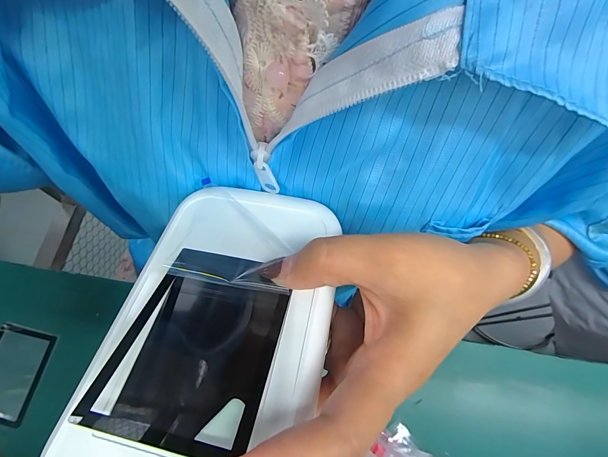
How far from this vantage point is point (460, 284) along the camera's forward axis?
0.471ft

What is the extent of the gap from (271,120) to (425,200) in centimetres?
8.4

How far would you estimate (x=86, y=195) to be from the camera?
23.0cm

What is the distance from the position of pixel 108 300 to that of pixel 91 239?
0.255 meters

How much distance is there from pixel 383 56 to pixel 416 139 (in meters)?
0.051

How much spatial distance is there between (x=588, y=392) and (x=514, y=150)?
318mm

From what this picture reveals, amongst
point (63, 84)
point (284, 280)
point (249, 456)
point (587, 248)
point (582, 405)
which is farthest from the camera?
point (582, 405)

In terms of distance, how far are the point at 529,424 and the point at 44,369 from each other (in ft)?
1.581

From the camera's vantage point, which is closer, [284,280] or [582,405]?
[284,280]

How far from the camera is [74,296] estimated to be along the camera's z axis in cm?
34.1

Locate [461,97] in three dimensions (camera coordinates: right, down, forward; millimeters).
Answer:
(63, -52, 143)

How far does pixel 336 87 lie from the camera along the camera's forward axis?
12.8 centimetres

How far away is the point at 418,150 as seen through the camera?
0.157 m

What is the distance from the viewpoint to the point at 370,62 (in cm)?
11.8

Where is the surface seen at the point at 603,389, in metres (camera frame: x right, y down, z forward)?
(0.286, 0.155, 0.338)

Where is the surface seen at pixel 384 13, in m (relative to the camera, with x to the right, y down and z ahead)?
(0.025, -0.067, 0.111)

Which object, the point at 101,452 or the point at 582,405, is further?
the point at 582,405

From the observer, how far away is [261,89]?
0.487 ft

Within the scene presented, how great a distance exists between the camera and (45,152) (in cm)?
19.0

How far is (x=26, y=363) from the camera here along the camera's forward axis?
30.3 cm

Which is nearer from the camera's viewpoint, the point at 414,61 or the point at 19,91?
the point at 414,61

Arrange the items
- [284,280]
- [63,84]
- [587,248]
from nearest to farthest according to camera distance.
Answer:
[284,280] → [63,84] → [587,248]
